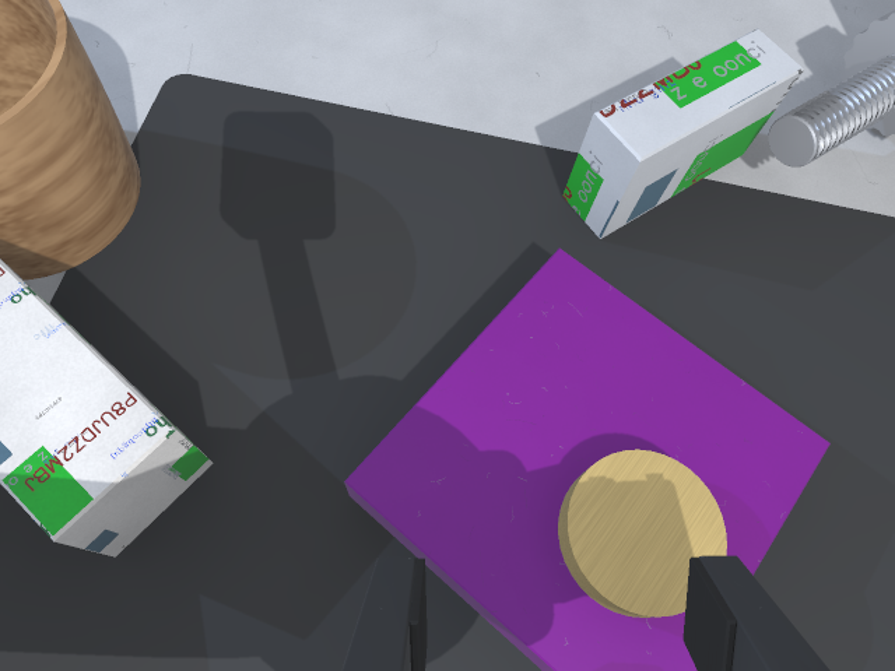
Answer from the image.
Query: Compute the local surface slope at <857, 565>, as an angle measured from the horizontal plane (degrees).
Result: 0°
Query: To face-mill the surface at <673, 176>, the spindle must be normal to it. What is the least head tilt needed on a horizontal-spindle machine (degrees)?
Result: 0°
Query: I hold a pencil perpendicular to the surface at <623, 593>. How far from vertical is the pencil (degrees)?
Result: 0°
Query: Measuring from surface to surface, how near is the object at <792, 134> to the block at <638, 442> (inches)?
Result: 3 in
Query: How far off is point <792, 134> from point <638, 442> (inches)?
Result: 5 in
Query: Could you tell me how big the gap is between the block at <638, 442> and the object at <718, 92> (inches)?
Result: 1 in
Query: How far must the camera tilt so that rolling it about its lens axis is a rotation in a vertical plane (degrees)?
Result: 65°
